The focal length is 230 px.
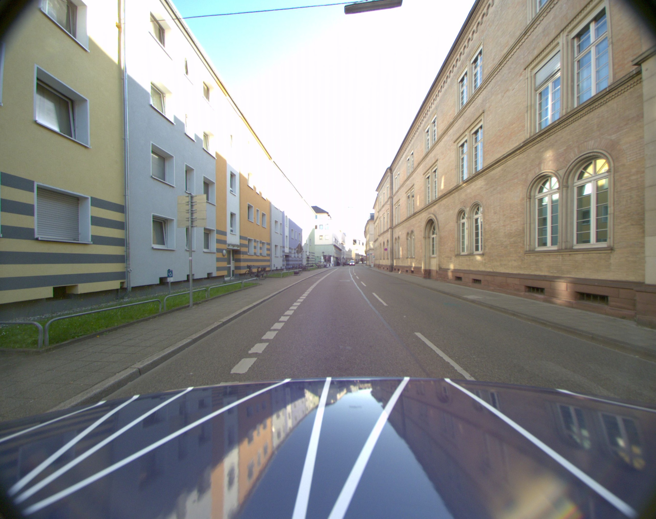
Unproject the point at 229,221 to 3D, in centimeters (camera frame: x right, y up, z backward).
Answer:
(-663, 271, -1534)

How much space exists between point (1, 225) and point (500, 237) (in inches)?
608

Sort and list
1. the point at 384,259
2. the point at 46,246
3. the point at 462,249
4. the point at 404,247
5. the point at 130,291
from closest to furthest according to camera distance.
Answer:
the point at 46,246, the point at 130,291, the point at 462,249, the point at 404,247, the point at 384,259

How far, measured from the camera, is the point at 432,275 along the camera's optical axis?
1893 cm

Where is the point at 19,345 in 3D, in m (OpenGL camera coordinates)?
(-5.49, -1.47, -4.08)

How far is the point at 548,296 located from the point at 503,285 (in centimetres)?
216

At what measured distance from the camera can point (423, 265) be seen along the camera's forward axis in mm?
19706

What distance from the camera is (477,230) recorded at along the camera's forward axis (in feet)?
40.9

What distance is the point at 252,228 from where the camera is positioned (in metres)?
19.1

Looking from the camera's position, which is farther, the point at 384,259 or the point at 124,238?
the point at 384,259

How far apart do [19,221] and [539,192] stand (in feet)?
49.4

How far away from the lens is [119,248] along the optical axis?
763 centimetres

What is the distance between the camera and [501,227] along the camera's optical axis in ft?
33.0

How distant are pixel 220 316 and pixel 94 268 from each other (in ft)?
13.2

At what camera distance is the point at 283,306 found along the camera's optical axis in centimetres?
856

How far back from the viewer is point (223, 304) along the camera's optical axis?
840cm

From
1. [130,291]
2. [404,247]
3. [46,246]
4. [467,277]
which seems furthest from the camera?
[404,247]

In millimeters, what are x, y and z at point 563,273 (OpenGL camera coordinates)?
(7428, -352, -7298)

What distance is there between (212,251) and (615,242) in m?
16.0

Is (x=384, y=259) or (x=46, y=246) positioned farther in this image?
(x=384, y=259)

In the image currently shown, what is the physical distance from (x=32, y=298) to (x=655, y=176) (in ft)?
46.2

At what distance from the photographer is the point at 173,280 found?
10.0 metres

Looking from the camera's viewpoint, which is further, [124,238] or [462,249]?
[462,249]
